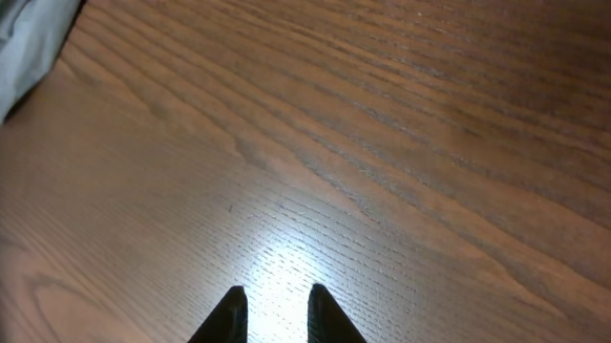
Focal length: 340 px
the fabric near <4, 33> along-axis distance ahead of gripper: 9.3 inches
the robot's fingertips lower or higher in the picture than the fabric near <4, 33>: lower
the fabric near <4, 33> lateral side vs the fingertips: left
